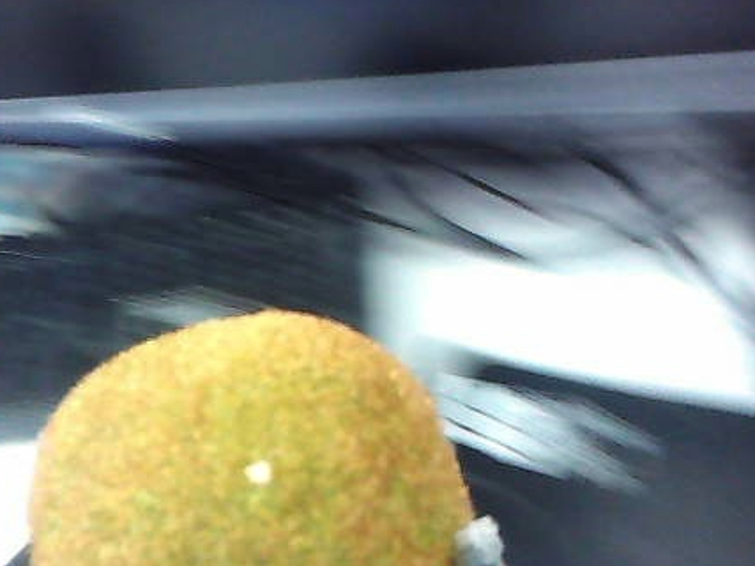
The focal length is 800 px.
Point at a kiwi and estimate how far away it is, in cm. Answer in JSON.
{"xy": [250, 504], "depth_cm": 8.3}
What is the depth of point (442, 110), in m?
0.38
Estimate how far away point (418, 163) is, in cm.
49.2
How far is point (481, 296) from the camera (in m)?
0.46
